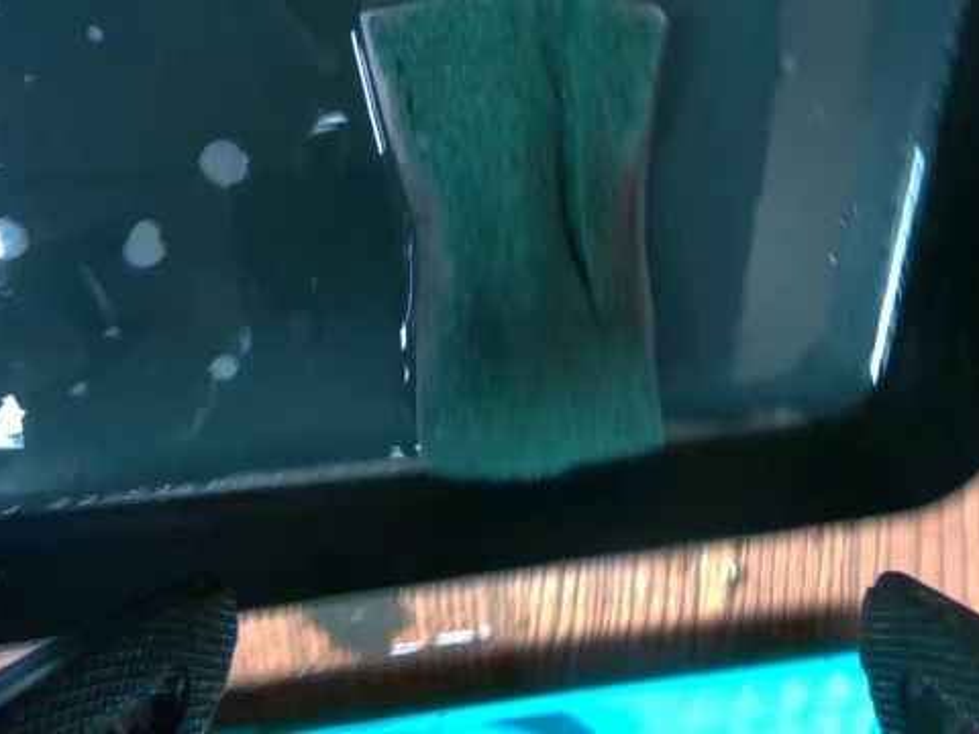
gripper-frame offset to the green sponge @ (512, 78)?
Left 0.5 cm / up 6.7 cm / forward 5.2 cm
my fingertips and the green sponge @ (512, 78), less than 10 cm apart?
Yes
